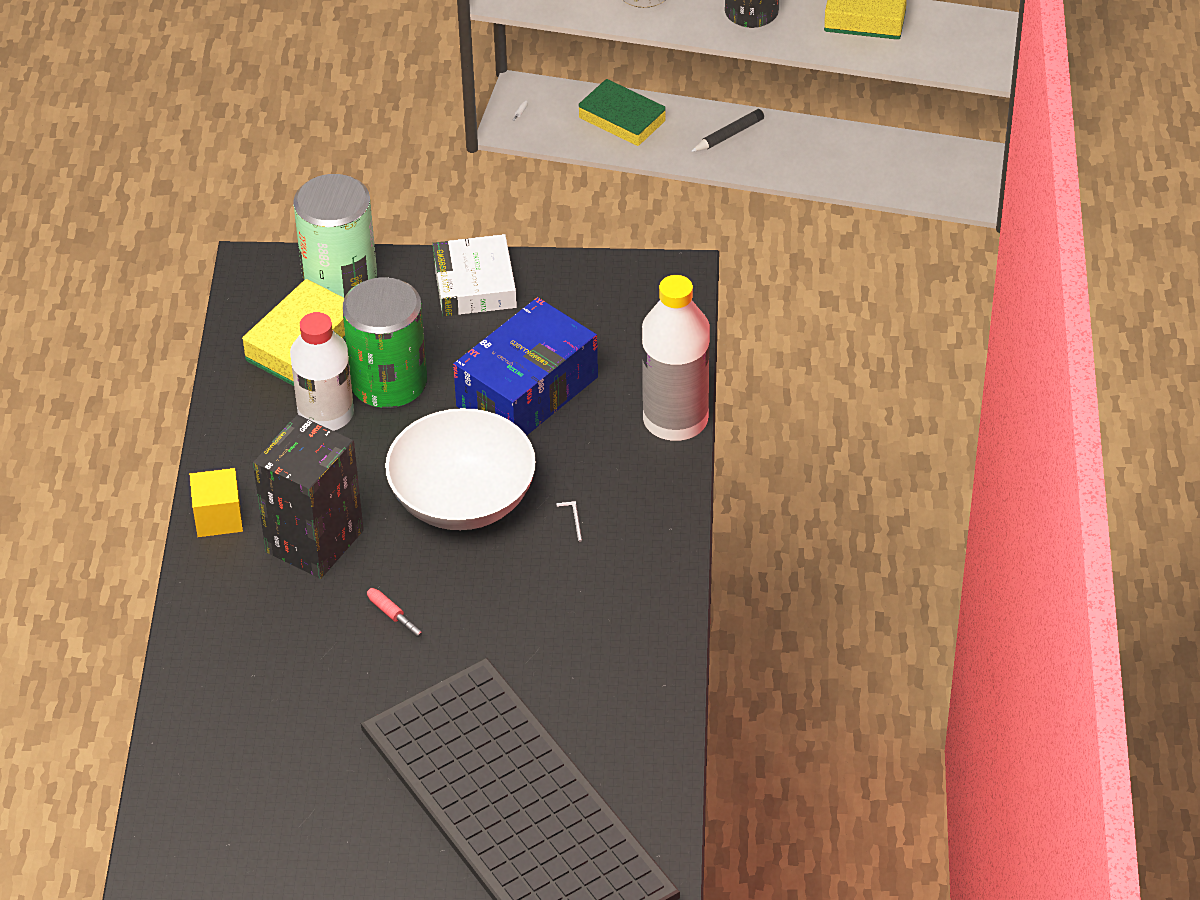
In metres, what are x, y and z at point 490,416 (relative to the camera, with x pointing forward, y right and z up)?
(2.958, -0.102, 0.031)

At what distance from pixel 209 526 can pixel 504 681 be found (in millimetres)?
331

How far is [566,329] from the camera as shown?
9.886 feet

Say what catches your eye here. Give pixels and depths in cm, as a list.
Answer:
- bottle [675,363]: 291.9 cm
- bowl [460,468]: 297.1 cm

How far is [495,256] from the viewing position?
3131 millimetres

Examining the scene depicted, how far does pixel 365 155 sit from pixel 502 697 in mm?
1862

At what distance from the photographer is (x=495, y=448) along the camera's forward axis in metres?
2.967

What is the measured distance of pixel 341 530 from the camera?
288.5 centimetres

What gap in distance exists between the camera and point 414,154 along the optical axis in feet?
14.779

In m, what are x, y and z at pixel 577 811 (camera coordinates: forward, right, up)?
(2.693, -0.019, -0.307)

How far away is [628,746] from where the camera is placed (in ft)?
9.040

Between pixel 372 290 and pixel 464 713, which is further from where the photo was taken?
pixel 372 290

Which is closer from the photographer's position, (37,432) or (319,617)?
(319,617)

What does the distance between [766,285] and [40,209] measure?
102.3 centimetres

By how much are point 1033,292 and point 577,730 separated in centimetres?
55.5

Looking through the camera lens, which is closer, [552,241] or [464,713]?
[464,713]

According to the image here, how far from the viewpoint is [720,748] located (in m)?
3.790

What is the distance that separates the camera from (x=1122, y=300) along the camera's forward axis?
14.062ft
